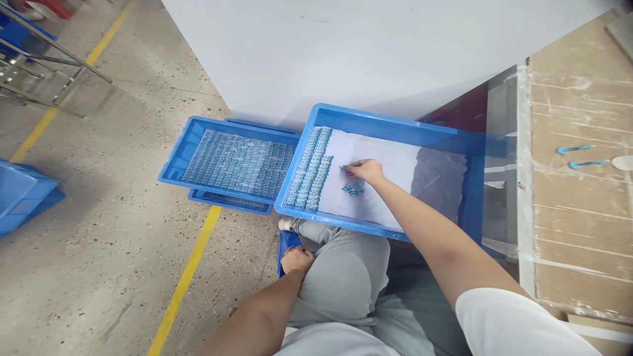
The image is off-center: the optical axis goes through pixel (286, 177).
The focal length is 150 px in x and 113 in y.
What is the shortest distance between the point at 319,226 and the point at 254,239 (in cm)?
55.1

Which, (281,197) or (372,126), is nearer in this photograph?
(281,197)

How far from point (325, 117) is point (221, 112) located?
926mm

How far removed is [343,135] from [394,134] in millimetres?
168

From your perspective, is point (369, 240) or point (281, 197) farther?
point (369, 240)

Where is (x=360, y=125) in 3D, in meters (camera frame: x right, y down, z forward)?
(0.245, -0.227, 0.512)

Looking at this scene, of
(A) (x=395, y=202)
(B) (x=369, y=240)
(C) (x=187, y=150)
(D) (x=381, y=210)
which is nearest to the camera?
(A) (x=395, y=202)

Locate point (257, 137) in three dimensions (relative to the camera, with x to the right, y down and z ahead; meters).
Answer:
(-0.150, -0.273, 0.803)

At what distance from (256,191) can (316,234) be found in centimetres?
37.0

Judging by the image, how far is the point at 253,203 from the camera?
87.1 centimetres

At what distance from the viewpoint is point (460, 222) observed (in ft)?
1.644

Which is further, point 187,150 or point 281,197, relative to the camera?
point 187,150

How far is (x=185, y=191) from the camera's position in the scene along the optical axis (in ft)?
3.410

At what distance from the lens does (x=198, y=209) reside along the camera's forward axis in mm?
1005

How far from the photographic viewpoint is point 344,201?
1.630 ft

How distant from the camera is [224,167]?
78.4cm

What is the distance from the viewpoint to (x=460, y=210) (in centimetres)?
50.4

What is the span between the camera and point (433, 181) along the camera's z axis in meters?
0.519

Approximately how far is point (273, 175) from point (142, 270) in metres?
1.130

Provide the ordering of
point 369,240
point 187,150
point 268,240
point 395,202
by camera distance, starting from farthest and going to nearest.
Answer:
point 268,240 → point 187,150 → point 369,240 → point 395,202

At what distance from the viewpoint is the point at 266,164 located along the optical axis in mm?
785

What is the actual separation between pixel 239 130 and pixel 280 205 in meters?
0.618

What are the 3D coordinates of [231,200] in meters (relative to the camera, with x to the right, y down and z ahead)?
(-0.312, 0.178, 0.880)
